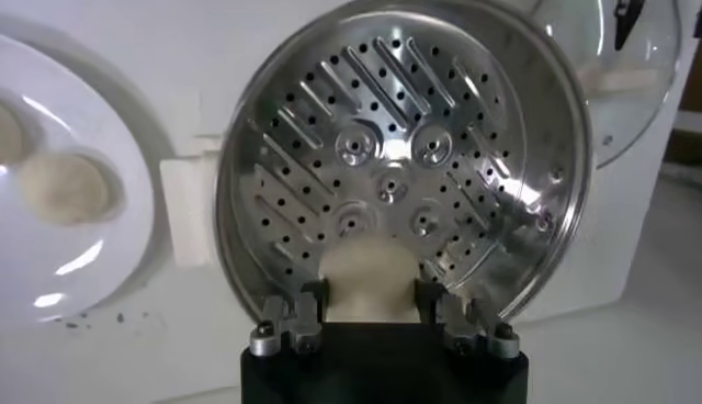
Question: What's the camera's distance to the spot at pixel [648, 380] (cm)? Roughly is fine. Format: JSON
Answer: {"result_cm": 55}

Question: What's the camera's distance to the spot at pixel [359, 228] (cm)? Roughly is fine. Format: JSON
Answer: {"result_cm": 34}

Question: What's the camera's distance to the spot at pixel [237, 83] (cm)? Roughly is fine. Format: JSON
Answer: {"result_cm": 41}

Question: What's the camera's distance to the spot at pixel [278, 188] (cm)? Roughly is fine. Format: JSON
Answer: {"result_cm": 31}

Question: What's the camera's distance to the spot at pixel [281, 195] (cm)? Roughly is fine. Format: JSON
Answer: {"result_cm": 31}

